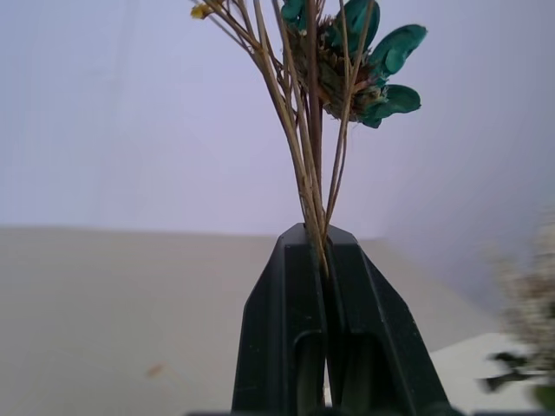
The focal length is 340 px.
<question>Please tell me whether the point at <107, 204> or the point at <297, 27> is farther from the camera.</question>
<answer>the point at <107, 204></answer>
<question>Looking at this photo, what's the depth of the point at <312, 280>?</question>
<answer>around 7cm</answer>
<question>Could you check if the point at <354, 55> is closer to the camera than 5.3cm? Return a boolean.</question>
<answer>false</answer>
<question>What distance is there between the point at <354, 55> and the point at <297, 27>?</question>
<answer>around 2cm</answer>
